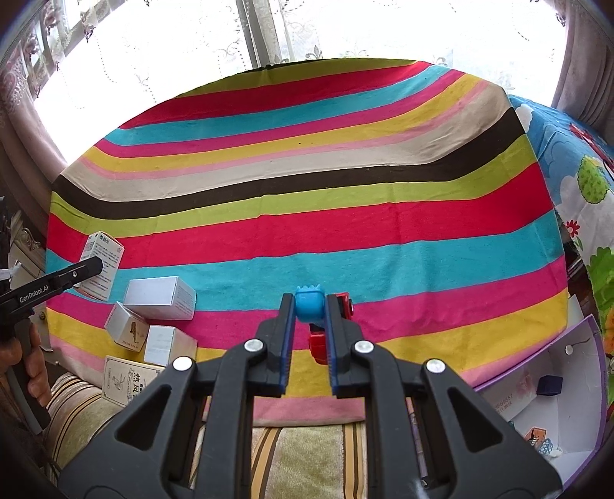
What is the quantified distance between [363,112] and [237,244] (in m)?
0.357

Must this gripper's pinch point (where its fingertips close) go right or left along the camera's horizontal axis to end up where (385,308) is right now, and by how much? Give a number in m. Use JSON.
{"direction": "right", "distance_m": 0.069}

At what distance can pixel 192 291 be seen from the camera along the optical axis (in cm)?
24.2

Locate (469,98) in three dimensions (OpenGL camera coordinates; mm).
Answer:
(261, 230, -273)

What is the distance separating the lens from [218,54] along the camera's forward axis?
425 mm

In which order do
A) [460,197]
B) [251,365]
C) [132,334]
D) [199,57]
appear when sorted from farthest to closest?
1. [199,57]
2. [460,197]
3. [132,334]
4. [251,365]

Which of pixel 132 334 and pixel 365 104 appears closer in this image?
pixel 132 334

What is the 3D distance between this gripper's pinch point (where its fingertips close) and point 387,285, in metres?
0.121

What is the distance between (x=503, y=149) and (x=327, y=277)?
308 mm

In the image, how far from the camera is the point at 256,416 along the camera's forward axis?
160 mm

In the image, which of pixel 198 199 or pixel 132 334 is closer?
pixel 132 334

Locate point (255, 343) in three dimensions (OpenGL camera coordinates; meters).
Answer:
(-0.020, -0.038, -0.077)

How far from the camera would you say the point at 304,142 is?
1.381ft

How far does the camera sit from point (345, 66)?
0.439 m

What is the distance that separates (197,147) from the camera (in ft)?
1.484

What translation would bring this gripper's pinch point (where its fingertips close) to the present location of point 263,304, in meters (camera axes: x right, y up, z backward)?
(-0.050, -0.031, -0.101)

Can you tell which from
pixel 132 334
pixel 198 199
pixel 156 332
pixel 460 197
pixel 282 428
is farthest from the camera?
pixel 198 199

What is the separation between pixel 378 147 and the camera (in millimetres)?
376

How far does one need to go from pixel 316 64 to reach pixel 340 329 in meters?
0.560

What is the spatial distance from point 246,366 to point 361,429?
15.3 cm

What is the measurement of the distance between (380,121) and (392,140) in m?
0.057

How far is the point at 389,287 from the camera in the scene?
22.3 centimetres

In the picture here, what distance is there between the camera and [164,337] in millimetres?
172

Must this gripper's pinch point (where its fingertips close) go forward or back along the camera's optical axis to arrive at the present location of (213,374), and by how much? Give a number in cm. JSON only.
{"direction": "back", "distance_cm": 6.3}

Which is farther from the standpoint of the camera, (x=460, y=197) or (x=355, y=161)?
(x=355, y=161)

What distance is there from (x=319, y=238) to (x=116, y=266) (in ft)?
0.778

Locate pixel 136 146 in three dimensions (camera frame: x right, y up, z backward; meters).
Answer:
(-0.434, 0.227, -0.434)
